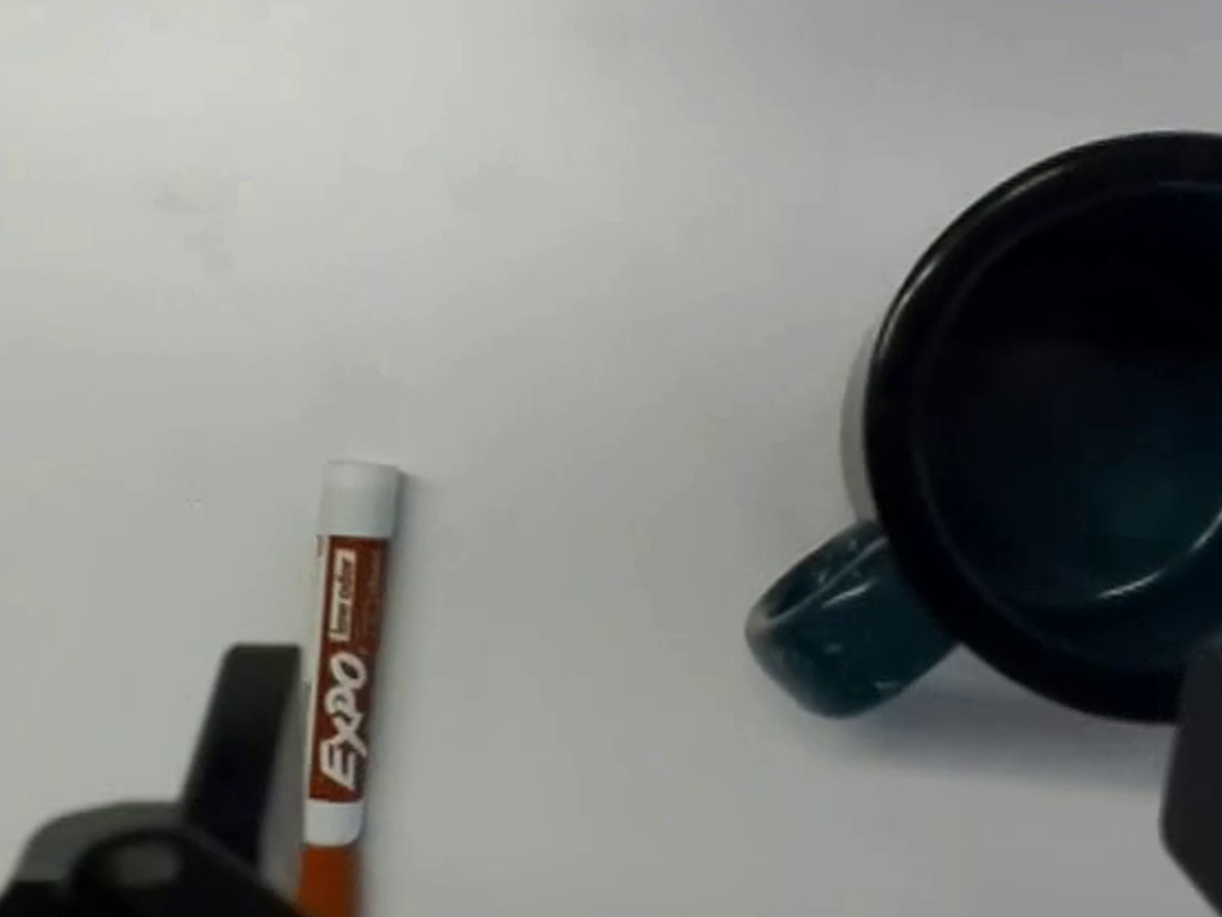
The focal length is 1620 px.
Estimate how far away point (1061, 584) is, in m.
0.357
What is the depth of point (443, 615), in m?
0.391
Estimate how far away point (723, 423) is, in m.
0.379
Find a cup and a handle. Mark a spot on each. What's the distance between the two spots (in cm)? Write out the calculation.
Cup: at (1167, 409), depth ≈ 35.4 cm
Handle: at (851, 641), depth ≈ 30.6 cm
Offset in the image plane ≈ 9.5 cm
Depth offset = 35.4 − 30.6 = 4.8 cm
Straight-line distance = √(offset in the image plane² + depth offset²) = √(9.5² + 4.8²) = 10.6 cm
